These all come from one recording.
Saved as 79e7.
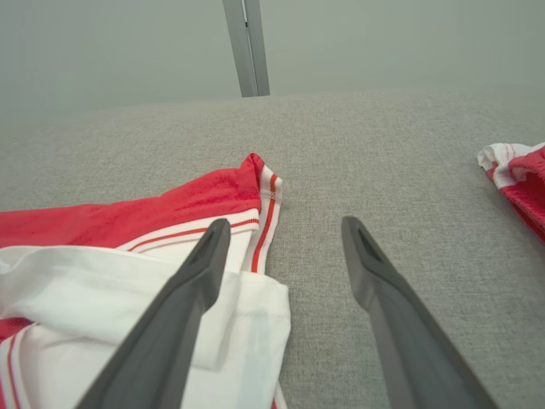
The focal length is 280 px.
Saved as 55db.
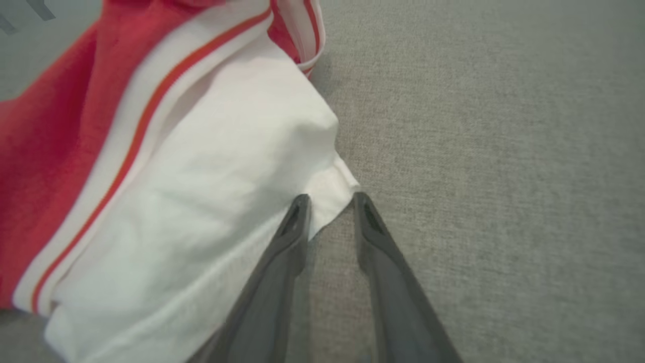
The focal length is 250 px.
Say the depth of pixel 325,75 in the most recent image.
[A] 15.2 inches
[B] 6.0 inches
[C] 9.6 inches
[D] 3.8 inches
B
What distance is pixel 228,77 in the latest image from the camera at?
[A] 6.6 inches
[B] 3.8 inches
B
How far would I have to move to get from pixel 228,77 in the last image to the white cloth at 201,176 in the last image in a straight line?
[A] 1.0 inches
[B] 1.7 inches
B
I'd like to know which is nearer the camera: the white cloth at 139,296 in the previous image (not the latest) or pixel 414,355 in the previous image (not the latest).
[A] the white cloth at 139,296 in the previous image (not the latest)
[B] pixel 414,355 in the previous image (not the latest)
B
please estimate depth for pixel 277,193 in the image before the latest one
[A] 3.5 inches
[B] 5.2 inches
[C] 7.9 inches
C
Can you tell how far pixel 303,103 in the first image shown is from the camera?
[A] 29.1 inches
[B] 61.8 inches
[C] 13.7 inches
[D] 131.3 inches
C
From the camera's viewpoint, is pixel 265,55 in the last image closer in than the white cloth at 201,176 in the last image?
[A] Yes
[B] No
B
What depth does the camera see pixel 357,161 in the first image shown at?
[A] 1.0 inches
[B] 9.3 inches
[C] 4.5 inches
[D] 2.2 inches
B
